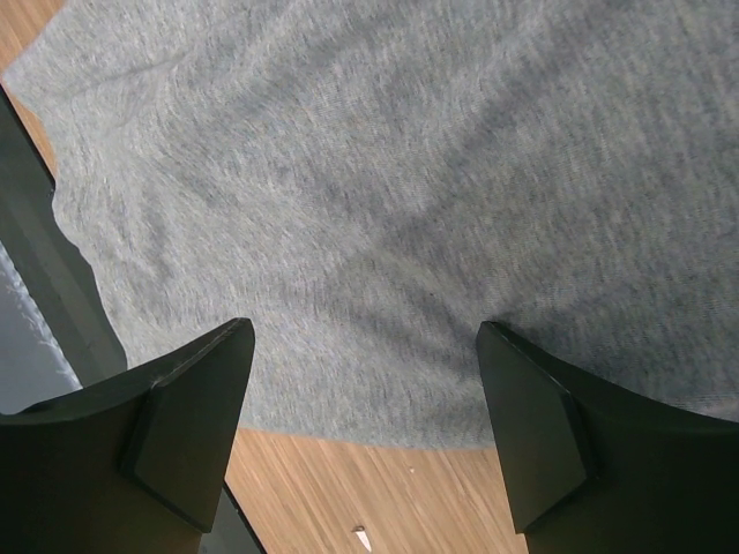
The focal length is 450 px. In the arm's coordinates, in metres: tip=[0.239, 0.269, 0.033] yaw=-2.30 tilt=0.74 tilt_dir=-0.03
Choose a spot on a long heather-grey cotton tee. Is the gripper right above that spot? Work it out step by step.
Long heather-grey cotton tee: pixel (371, 178)
Going straight down, the gripper lands at: (389, 311)
Offset right in the picture ≈ -0.007 m
Offset up in the picture ≈ 0.048 m
Picture right, in the arm's axes = (cos(yaw), sin(yaw)) = (cos(-2.30), sin(-2.30)) = (-0.666, -0.746)
Picture up, in the arm's axes = (-sin(yaw), cos(yaw)) = (0.746, -0.666)
Move = offset right * picture right + offset up * picture up = -0.007 * (-0.666, -0.746) + 0.048 * (0.746, -0.666) = (0.040, -0.027) m
New position = tip + move = (0.239, 0.269) + (0.040, -0.027) = (0.279, 0.242) m
Distance to move = sqrt(0.040^2 + (-0.027)^2) = 0.048 m
Lined up (within 0.02 m)? 0.048 >= 0.02, so no
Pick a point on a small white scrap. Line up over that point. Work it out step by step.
Small white scrap: pixel (358, 530)
Going straight down, the gripper lands at: (389, 311)
Offset right in the picture ≈ -0.020 m
Offset up in the picture ≈ -0.126 m
Picture right, in the arm's axes = (cos(yaw), sin(yaw)) = (cos(-2.30), sin(-2.30)) = (-0.666, -0.746)
Picture up, in the arm's axes = (-sin(yaw), cos(yaw)) = (0.746, -0.666)
Move = offset right * picture right + offset up * picture up = -0.020 * (-0.666, -0.746) + (-0.126) * (0.746, -0.666) = (-0.081, 0.099) m
New position = tip + move = (0.239, 0.269) + (-0.081, 0.099) = (0.158, 0.368) m
Distance to move = sqrt((-0.081)^2 + 0.099^2) = 0.128 m
Lined up before moving (within 0.02 m)? 0.128 >= 0.02, so no
